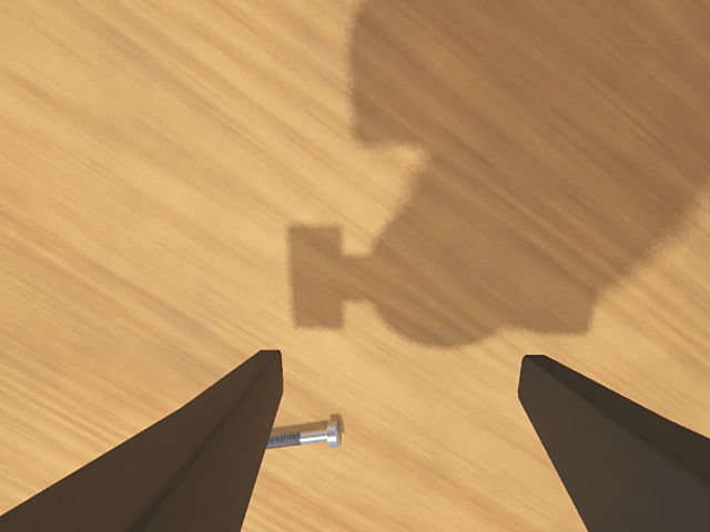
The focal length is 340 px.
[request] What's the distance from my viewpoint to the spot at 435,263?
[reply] roughly 13.5 centimetres
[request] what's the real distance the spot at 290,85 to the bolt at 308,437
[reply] roughly 14.4 centimetres
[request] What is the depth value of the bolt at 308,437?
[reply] roughly 15.4 centimetres
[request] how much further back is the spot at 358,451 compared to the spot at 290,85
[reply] roughly 4.6 centimetres
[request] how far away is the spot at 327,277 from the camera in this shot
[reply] roughly 13.9 centimetres
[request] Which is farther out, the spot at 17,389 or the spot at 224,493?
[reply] the spot at 17,389
